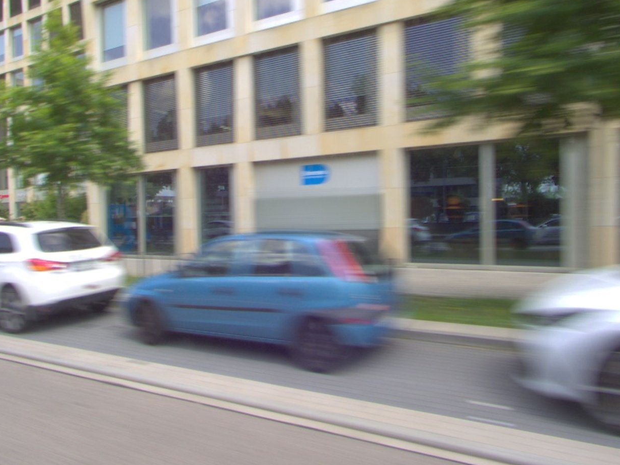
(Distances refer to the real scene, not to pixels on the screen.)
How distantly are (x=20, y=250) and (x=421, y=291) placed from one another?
7.81m

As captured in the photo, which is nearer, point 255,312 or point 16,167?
point 255,312

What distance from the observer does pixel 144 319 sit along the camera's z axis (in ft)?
20.6

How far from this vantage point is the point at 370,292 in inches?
201

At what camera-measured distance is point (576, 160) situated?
13.5m

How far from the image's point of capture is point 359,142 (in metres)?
15.8

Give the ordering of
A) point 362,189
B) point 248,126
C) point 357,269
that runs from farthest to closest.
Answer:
point 248,126 → point 362,189 → point 357,269

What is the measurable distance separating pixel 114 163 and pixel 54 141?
6.78 feet

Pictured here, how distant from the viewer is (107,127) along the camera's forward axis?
43.7 ft

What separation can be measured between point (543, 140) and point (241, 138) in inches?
444

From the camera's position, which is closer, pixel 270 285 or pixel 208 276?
pixel 270 285

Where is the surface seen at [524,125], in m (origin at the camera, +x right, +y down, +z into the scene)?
(3.12, -1.51, 7.54)

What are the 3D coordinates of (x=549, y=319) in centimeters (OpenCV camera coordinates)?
(192, 67, 417)

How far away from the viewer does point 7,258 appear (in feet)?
23.3

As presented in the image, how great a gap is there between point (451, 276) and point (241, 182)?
820cm

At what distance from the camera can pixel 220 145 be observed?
60.1 ft

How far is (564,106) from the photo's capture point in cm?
777

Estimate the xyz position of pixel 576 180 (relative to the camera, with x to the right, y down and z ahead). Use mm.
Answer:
(6891, -1299, 13539)

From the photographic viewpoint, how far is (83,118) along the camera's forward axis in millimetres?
12640

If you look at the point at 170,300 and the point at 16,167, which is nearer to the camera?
the point at 170,300

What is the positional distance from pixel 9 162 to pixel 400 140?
11223 mm

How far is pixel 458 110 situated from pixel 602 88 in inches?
101

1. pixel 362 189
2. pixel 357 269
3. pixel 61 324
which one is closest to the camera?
pixel 357 269
